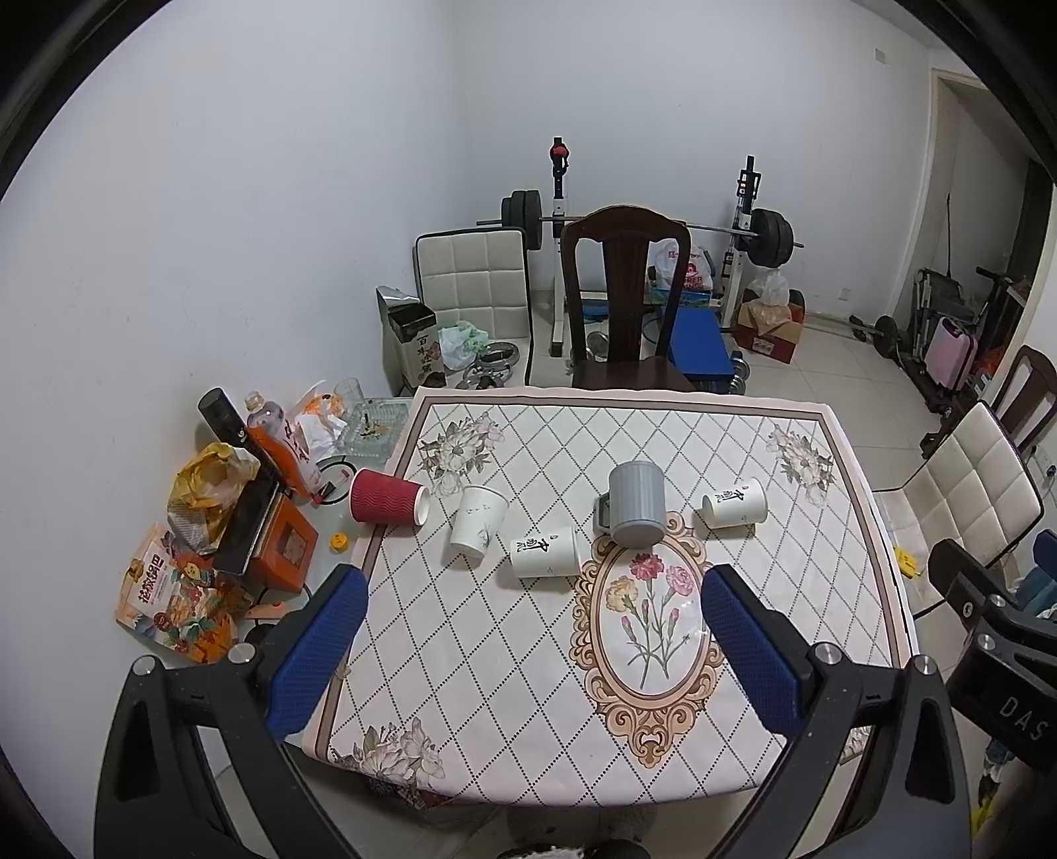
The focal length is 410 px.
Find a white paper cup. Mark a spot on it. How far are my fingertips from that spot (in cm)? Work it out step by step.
Where the fingertips would meet: at (530, 554), depth ≈ 13.1 cm
White paper cup: at (477, 527), depth ≈ 55.3 cm
Ahead = object depth − fingertip depth = 55.3 − 13.1 = 42.2 cm
Right of the fingertips ≈ -7.4 cm
Down from the fingertips ≈ 7.5 cm
Distance = √(ahead² + right² + down²) = √(42.2² + (-7.4)² + 7.5²) = 43.5 cm
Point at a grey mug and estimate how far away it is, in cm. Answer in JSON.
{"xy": [636, 504], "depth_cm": 53.3}
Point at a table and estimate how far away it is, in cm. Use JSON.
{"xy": [463, 661], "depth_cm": 47.5}
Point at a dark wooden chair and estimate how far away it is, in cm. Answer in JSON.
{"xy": [625, 311], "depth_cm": 128.3}
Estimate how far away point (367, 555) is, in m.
0.59
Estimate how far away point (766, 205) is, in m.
1.77
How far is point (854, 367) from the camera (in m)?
2.00
